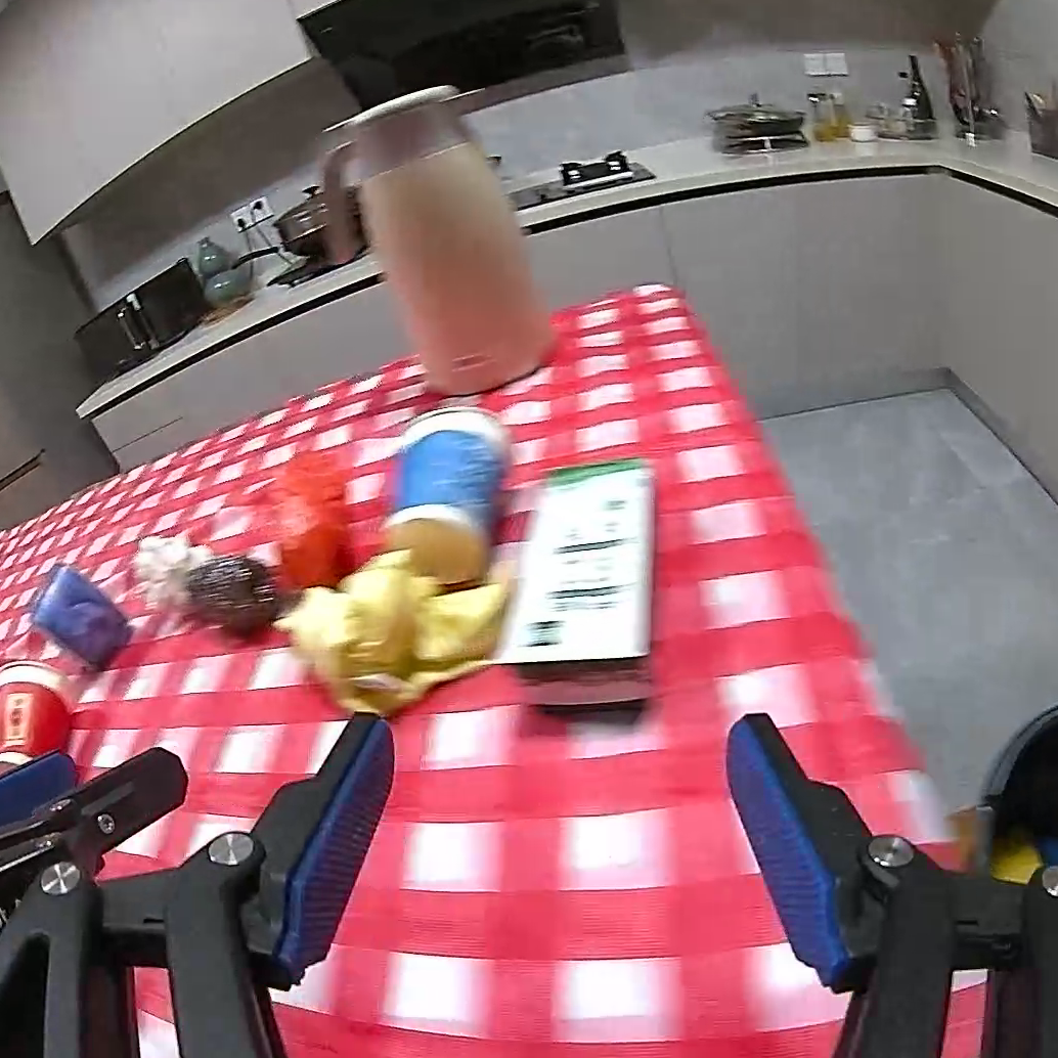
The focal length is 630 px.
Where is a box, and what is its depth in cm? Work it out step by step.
Pixel: (592, 572)
Endpoints: (518, 579), (651, 583)
Span in pixels = sqrt((651 - 518)^2 + (583 - 579)^2) = 133 px
True span: about 5.8 cm
Depth = focal length * true span / span in pixels = 630 * 5.8 / 133 = 27.5 cm
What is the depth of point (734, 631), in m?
0.263
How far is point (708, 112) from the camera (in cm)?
168.2
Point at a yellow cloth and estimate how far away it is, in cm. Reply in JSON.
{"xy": [388, 633], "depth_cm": 27.4}
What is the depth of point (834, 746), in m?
0.209
